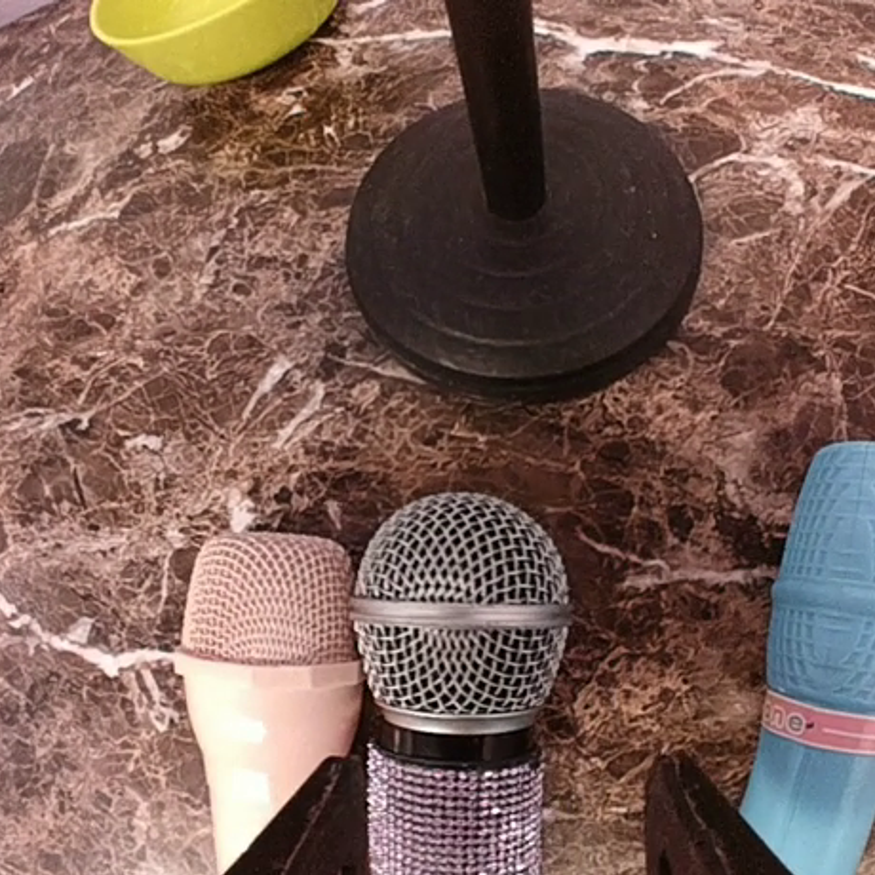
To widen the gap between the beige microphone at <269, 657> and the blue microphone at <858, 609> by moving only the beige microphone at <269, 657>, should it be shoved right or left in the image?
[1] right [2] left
[2] left
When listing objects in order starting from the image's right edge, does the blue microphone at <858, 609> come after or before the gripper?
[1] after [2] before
[2] before
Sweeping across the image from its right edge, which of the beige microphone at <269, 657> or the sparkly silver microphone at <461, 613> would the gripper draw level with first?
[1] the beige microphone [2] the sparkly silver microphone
[2] the sparkly silver microphone
